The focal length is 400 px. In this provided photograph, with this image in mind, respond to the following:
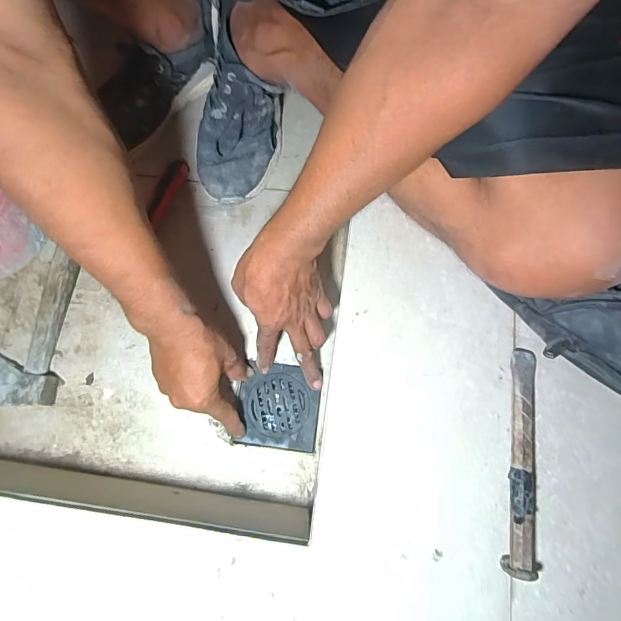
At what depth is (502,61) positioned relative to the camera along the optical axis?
0.725 ft

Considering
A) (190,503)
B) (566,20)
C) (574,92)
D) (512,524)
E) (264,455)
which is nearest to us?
(566,20)

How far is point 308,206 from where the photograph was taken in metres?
0.33

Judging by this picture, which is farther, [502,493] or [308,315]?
[308,315]

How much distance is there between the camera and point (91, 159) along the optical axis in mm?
286

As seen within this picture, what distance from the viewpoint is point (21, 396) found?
0.47 m

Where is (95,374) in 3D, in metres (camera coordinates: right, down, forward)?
(-0.273, 0.082, 0.504)

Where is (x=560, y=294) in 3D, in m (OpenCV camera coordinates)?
(0.193, -0.013, 0.315)

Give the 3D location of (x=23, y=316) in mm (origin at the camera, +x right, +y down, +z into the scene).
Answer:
(-380, 8, 523)

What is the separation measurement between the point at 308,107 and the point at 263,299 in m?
0.35

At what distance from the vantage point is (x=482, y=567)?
1.140ft

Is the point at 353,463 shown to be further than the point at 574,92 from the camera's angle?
Yes

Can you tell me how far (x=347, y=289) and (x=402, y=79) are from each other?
0.20 m

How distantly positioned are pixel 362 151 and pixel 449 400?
9.45 inches

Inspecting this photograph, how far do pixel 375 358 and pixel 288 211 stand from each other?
162 millimetres

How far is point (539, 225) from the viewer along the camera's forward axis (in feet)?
0.95

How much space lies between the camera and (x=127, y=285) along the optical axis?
1.133 ft

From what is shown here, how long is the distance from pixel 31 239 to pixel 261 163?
1.044 ft

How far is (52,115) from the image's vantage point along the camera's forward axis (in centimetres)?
26.2

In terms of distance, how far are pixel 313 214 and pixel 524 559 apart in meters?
0.33

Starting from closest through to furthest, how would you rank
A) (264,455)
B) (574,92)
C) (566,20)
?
(566,20) < (574,92) < (264,455)

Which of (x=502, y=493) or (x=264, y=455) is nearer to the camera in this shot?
(x=502, y=493)

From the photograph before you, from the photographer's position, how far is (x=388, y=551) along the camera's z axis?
35.1 centimetres
